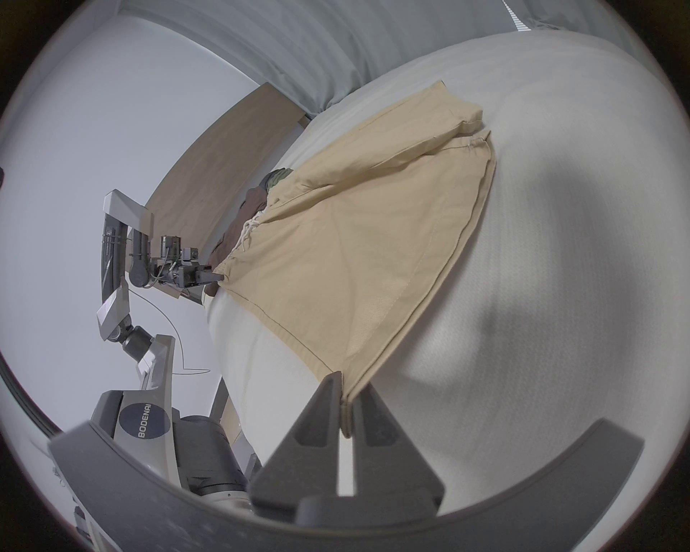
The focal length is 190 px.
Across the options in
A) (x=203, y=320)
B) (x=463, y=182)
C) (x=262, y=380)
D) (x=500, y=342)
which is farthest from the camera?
(x=203, y=320)

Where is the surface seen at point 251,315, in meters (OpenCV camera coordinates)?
(-0.149, 0.062, 0.278)

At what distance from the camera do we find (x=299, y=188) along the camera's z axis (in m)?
0.276

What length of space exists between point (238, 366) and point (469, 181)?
35.1 cm

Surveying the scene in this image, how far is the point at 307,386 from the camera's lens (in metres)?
0.144

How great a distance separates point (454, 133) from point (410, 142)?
0.151 feet

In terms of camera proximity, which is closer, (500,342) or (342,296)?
(500,342)

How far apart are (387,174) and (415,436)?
0.755ft

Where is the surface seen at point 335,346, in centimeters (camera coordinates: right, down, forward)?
(-0.6, 5.3, 13.7)

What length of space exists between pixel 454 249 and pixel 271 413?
216mm

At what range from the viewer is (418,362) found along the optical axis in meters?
0.100

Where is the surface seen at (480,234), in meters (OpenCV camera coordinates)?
(0.089, -0.028, 0.104)

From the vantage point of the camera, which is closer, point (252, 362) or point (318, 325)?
point (318, 325)

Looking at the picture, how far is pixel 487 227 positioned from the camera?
102 millimetres

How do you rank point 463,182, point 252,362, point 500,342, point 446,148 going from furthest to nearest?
point 252,362, point 446,148, point 463,182, point 500,342

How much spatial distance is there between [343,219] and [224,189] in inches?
40.65

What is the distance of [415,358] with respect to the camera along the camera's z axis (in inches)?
4.00

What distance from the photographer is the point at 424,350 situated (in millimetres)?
100

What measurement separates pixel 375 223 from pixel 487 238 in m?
0.094

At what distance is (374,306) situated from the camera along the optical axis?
0.123 metres

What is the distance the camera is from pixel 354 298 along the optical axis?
5.54 inches

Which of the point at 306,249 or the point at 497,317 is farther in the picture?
the point at 306,249

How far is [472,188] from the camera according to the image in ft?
0.362
